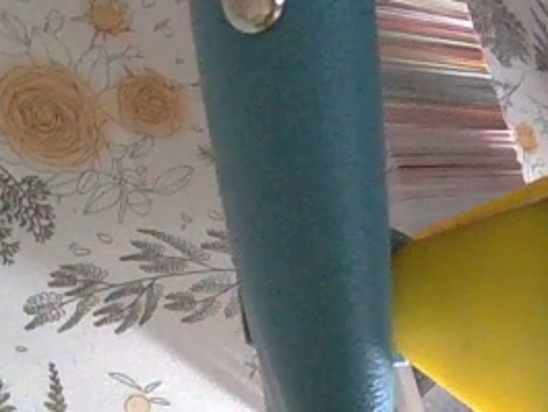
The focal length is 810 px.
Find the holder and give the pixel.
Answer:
(290, 133)

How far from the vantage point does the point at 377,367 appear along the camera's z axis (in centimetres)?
7.6

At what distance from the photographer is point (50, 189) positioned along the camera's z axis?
27.6 cm

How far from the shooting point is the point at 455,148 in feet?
1.057

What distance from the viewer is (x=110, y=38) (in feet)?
1.039

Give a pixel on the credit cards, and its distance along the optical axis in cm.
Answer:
(429, 30), 34.5 cm

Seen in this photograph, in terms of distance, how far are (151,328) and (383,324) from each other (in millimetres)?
208

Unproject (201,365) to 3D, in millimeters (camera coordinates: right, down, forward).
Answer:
(-25, 56, 282)

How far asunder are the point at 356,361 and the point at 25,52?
24.5cm

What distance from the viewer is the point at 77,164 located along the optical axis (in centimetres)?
28.5

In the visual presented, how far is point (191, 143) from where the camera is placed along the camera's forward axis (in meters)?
0.318

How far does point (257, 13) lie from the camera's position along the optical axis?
74 millimetres

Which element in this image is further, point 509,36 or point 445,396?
point 509,36

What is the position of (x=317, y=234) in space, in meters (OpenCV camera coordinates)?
(0.004, 0.003, 0.075)

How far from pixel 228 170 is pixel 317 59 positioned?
0.014m

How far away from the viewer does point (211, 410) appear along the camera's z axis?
0.908 feet

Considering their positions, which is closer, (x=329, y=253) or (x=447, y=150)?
(x=329, y=253)

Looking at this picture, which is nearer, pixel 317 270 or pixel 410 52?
pixel 317 270

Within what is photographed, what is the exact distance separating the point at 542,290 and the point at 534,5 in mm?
499
